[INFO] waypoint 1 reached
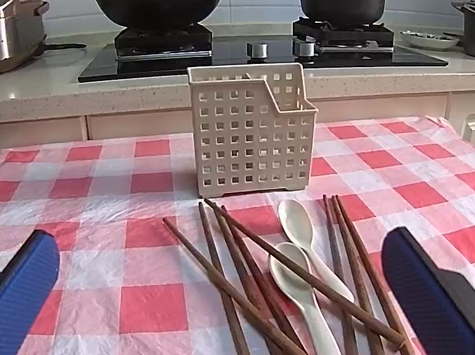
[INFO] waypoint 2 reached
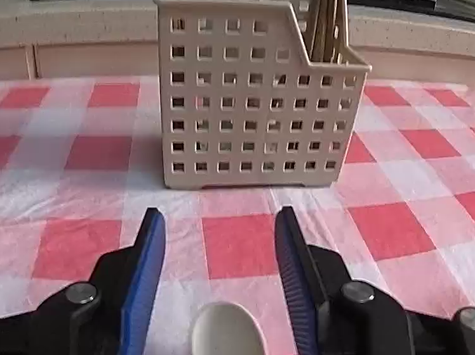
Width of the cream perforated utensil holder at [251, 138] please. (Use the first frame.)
0.145 m
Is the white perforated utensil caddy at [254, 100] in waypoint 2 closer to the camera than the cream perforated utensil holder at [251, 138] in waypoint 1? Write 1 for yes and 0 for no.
1
